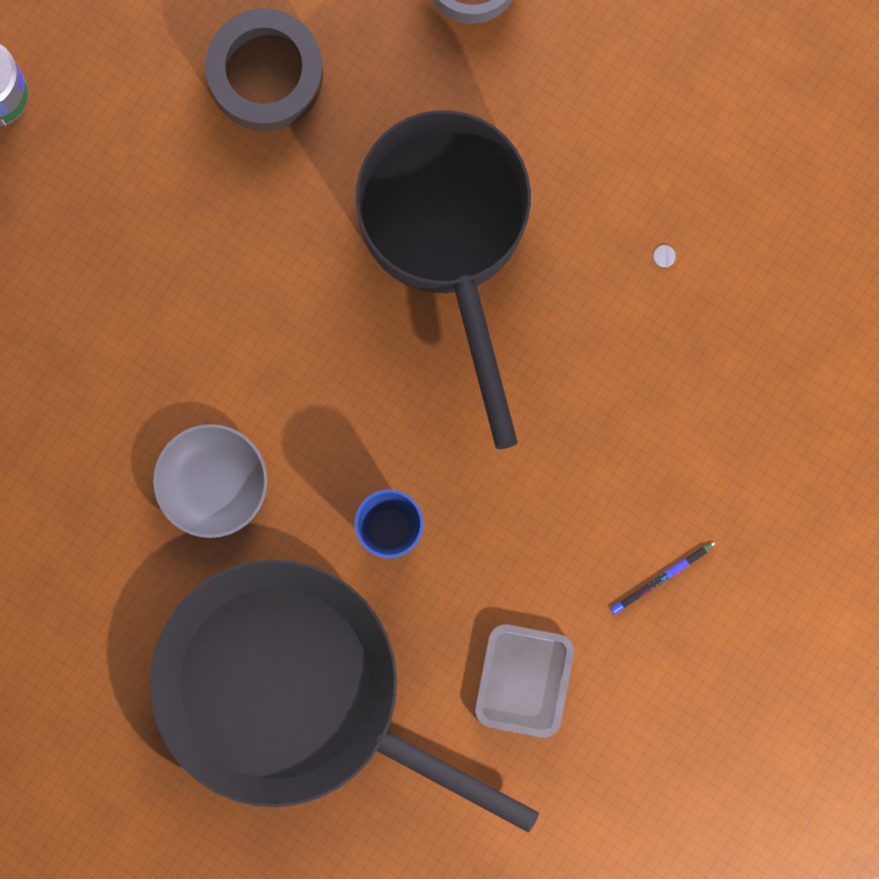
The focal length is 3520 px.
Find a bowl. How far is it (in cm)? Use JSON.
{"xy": [210, 481], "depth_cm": 346.6}
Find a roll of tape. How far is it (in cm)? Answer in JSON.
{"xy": [250, 31], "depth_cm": 346.4}
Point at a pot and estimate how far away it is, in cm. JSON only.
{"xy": [448, 222], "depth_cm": 349.0}
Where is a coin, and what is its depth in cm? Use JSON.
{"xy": [664, 256], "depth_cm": 349.1}
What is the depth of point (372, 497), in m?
3.380
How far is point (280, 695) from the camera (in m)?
3.449
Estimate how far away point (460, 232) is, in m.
3.489
